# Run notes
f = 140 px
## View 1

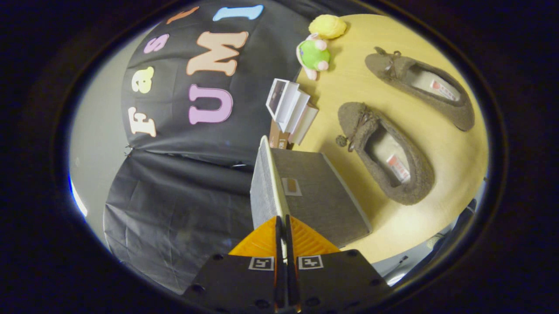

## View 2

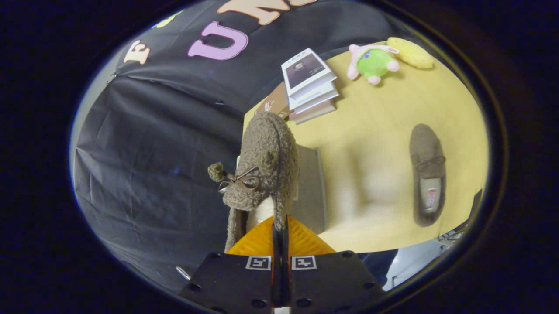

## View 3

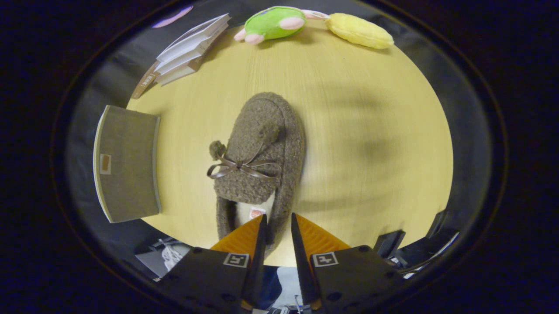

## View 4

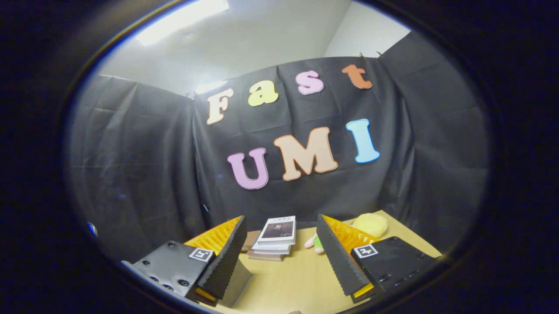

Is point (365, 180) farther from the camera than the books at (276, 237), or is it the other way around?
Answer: point (365, 180)
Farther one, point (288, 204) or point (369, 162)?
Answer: point (288, 204)
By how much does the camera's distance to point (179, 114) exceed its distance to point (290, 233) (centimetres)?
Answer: 35.5 centimetres
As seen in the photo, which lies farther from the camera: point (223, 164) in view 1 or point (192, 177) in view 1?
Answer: point (223, 164) in view 1
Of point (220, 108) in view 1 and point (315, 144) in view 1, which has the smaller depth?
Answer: point (315, 144) in view 1
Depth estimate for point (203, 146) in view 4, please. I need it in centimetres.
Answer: 105.0 centimetres
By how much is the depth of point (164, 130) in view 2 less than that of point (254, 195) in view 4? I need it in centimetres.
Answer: 39.3 centimetres
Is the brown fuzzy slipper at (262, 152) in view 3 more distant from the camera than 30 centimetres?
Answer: no
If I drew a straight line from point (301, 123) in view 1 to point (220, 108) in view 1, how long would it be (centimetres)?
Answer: 63.7 centimetres
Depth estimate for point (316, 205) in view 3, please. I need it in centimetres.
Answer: 19.9 centimetres
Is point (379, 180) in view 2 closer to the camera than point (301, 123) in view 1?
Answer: yes
